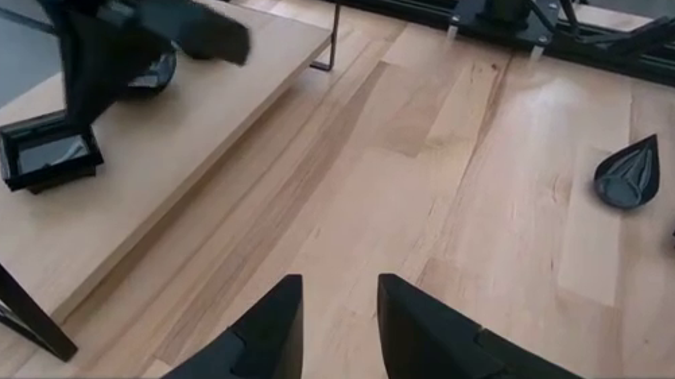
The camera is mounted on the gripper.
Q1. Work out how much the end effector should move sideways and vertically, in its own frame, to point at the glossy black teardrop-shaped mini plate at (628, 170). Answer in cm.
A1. Right 28.2 cm; down 3.5 cm

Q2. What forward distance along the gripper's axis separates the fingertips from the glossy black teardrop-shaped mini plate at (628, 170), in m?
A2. 0.287 m

